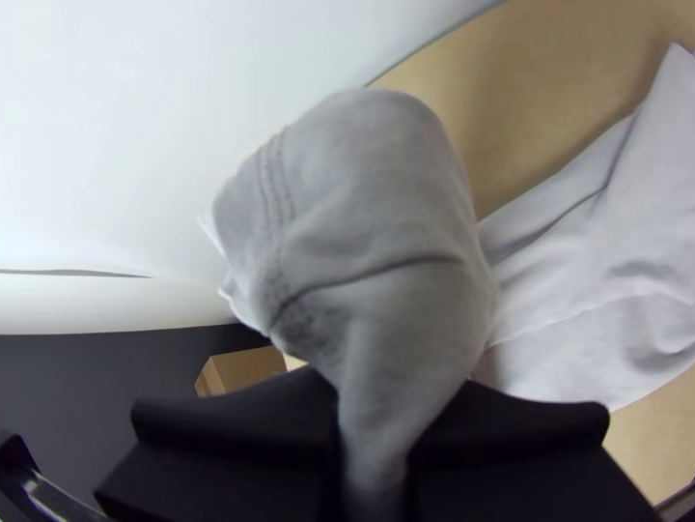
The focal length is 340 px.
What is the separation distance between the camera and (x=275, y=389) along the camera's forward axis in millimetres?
64

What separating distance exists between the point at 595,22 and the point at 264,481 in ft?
1.22

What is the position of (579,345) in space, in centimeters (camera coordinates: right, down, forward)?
(17.4, 6.4, 20.2)

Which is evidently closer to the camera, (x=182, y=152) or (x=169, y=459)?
(x=169, y=459)

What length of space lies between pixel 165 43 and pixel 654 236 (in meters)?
0.43

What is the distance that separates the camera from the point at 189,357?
121.8cm

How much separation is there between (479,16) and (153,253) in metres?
0.65

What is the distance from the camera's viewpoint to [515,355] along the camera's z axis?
0.770 ft

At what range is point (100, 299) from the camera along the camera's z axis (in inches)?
27.50

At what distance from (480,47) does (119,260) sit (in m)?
0.68

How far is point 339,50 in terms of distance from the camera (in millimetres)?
297

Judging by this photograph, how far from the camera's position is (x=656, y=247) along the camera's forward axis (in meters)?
0.16

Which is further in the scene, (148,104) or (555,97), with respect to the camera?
(148,104)

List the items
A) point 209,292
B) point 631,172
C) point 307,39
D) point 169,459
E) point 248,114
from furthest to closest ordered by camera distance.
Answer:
1. point 209,292
2. point 248,114
3. point 307,39
4. point 631,172
5. point 169,459

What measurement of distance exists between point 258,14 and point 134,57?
121 mm

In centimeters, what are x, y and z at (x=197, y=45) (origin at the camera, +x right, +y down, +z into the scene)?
(-14.1, -19.6, 23.7)

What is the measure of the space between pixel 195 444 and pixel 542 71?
327 mm

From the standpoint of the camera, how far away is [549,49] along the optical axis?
0.702 ft

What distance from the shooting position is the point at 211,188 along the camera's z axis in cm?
45.7

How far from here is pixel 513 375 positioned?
235 mm

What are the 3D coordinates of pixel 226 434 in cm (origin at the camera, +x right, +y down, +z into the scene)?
(-1.7, 2.3, 3.8)

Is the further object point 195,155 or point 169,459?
point 195,155

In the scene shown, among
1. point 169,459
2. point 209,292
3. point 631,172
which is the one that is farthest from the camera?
point 209,292
